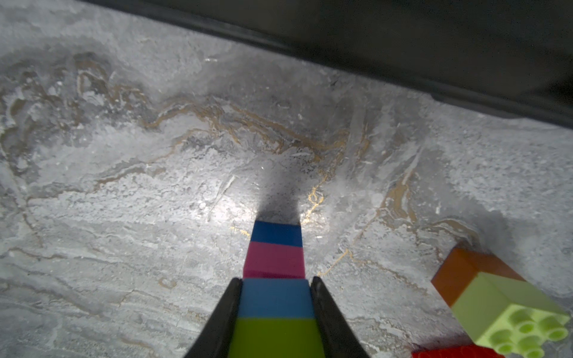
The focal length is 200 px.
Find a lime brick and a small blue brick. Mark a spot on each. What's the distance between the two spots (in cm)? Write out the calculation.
Lime brick: pixel (263, 337), depth: about 6.5 cm
Small blue brick: pixel (285, 300), depth: about 7.8 cm
Offset in the image plane: about 0.9 cm
Depth offset = 7.8 - 6.5 = 1.3 cm
Total distance = sqrt(offset in the image plane^2 + depth offset^2) = sqrt(0.9^2 + 1.3^2) = 1.6 cm
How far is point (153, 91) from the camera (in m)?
0.107
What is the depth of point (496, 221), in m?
0.125
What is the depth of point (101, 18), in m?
0.096
